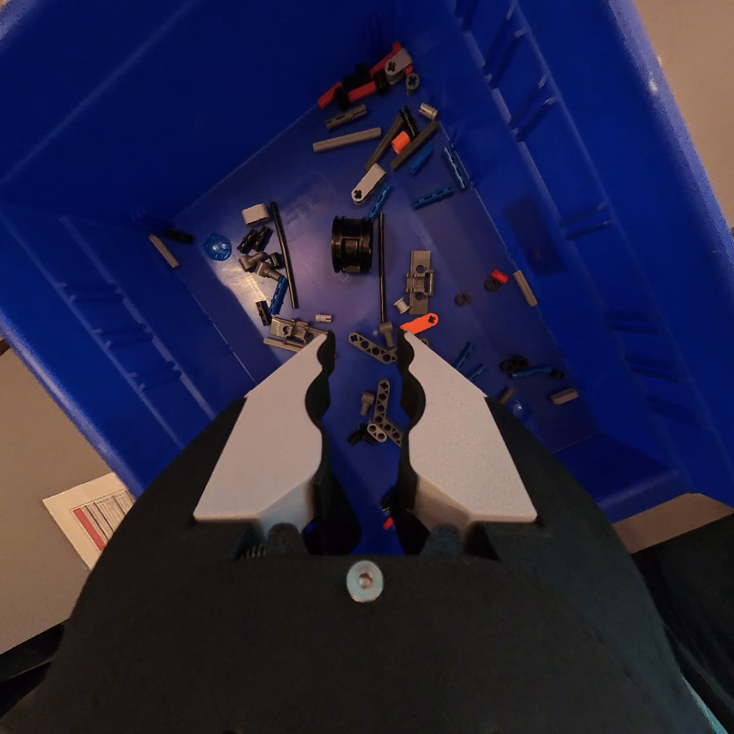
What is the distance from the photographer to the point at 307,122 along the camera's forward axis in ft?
0.58

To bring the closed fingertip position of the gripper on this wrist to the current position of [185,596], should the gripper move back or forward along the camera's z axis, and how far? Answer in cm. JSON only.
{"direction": "back", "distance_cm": 10.4}

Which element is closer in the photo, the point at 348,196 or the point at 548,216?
the point at 548,216

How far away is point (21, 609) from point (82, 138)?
125.6 centimetres

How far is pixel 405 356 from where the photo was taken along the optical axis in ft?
0.39

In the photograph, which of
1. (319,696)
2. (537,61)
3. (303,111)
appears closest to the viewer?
(319,696)

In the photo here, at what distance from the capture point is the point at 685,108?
0.17 m

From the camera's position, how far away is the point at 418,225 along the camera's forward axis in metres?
0.19

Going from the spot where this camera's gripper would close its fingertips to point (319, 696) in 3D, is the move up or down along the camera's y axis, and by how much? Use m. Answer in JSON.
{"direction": "down", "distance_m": 0.057}

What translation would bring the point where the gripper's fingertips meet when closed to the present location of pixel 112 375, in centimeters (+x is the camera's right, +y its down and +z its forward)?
(-11.0, 1.9, -1.9)

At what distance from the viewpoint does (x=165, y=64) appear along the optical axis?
0.12 metres

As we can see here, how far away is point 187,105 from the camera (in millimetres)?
136

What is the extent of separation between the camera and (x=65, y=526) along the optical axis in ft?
2.37

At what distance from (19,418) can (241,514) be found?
950mm

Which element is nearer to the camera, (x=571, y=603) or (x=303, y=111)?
(x=571, y=603)

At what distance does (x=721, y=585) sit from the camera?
9.61 inches

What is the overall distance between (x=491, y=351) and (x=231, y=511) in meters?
0.18

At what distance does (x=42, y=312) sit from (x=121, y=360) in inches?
1.21

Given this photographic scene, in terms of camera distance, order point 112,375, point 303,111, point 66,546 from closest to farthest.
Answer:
point 112,375 → point 303,111 → point 66,546

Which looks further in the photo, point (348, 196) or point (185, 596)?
point (348, 196)

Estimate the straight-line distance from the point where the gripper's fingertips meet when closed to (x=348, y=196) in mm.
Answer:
94

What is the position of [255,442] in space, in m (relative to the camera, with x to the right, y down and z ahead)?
(-0.028, 0.019, 0.079)

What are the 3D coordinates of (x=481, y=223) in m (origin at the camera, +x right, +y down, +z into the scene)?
(0.068, -0.085, 0.182)

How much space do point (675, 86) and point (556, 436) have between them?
20.3cm

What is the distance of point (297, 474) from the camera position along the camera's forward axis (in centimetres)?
7.0

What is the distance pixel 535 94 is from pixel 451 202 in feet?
0.23

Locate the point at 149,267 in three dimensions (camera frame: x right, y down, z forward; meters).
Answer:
(-0.128, -0.059, 0.182)
